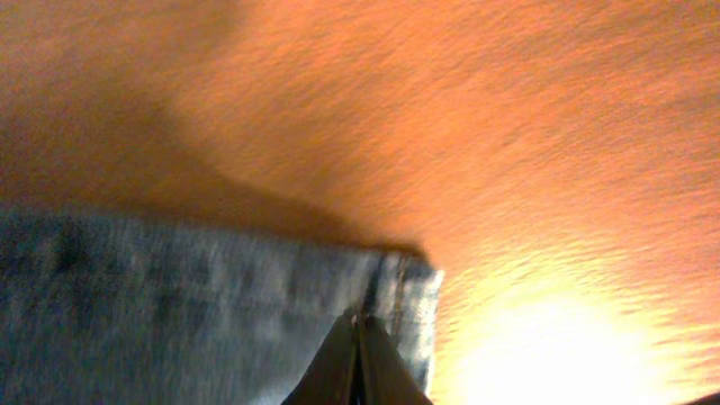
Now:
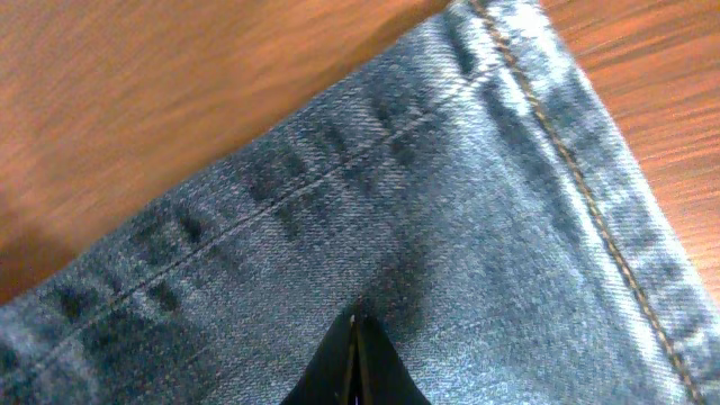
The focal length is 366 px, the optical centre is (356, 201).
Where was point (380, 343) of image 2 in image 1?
on the gripper
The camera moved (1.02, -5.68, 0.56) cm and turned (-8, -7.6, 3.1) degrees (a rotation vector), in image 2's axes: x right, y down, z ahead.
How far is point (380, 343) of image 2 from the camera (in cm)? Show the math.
Match in image 1: it moves with the camera, so can't triangulate
Depth ≈ 7.5 cm
